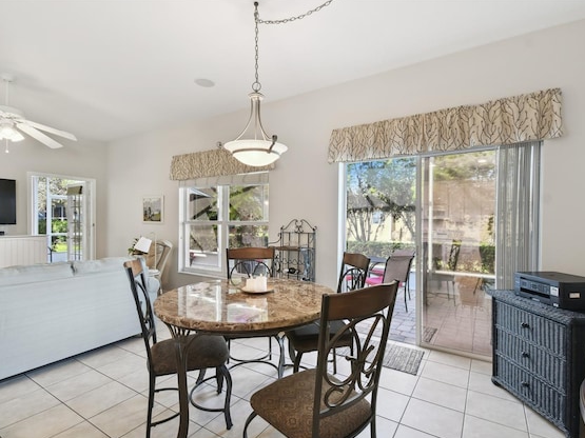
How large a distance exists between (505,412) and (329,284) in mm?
1921

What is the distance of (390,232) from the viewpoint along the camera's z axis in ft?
11.8

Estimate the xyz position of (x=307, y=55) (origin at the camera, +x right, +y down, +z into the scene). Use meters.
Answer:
(0.15, -1.60, 2.92)

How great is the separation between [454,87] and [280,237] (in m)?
2.53

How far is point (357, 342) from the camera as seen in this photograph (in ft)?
4.83

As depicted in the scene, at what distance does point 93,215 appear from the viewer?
6073 mm

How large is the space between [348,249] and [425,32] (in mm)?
2314

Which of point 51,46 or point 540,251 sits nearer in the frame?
point 540,251

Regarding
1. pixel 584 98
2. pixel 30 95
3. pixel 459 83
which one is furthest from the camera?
pixel 30 95

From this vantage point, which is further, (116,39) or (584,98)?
(116,39)

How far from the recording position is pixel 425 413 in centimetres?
199

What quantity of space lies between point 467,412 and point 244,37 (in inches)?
135

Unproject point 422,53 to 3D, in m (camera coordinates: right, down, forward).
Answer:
(1.25, -1.59, 2.81)

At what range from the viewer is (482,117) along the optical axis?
256cm

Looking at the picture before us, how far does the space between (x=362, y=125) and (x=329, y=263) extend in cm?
161

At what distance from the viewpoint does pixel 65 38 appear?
9.10 feet

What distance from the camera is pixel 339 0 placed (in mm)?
2201

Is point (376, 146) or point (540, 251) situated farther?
point (376, 146)

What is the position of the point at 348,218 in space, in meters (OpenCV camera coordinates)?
(0.69, -0.01, 3.63)

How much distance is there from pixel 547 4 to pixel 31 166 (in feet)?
23.6

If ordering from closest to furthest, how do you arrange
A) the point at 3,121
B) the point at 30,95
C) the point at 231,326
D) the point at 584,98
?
the point at 231,326 < the point at 584,98 < the point at 3,121 < the point at 30,95

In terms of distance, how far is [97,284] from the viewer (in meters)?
2.86

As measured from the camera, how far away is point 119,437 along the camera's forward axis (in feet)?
5.95
